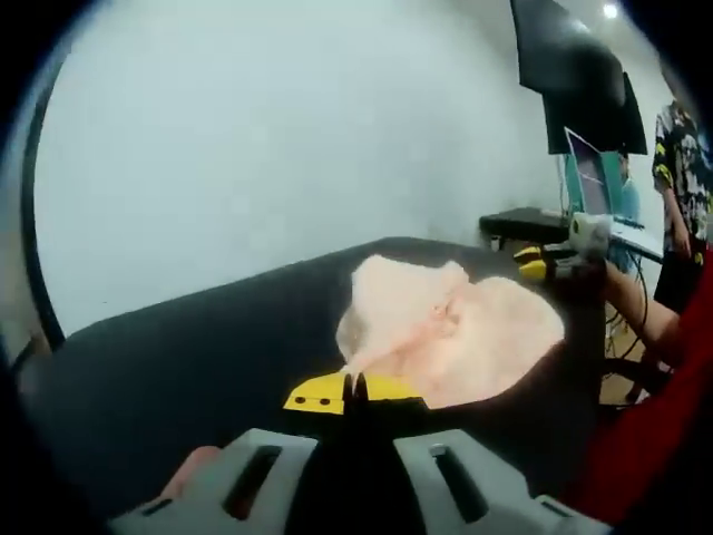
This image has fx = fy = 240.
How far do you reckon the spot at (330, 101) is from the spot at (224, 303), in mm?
Looks like 619 mm.
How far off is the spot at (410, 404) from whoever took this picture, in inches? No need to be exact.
Approximately 3 in.
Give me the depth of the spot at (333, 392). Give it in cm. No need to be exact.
Approximately 9 cm.
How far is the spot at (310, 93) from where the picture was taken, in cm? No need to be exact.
I'd estimate 54 cm.
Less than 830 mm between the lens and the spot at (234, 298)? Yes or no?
Yes.
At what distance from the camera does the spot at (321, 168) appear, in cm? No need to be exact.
62 cm or so.
